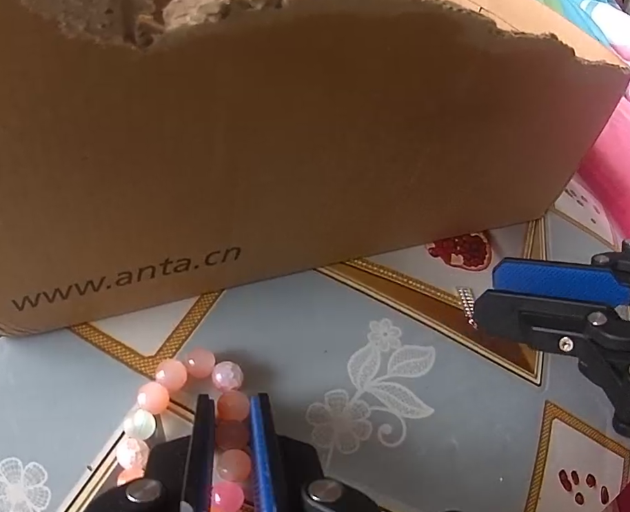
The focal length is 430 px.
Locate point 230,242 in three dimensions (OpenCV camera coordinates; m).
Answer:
(-0.026, -0.004, 0.131)

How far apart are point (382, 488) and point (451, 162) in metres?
0.11

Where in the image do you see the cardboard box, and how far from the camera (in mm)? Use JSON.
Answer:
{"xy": [196, 135], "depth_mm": 94}

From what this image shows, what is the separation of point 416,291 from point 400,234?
24mm

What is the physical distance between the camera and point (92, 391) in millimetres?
115

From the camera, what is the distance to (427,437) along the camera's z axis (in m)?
0.13

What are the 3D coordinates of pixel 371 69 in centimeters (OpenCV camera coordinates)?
(1.6, -4.7, 10.0)

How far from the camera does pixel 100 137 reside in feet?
0.27

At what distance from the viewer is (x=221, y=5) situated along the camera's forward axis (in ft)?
0.23

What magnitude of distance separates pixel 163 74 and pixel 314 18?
0.112 feet

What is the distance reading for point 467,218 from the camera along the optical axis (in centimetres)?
19.1

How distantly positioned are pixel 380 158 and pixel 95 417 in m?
0.12

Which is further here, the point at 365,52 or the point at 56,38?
the point at 365,52

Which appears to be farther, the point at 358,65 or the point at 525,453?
the point at 525,453

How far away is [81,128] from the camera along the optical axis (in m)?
0.08

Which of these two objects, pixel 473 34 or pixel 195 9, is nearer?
pixel 195 9

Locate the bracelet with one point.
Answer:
(224,431)

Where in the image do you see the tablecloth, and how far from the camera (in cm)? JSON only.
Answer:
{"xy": [362, 327], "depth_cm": 15.5}

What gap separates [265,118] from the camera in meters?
0.10

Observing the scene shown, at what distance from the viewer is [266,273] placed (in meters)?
0.15
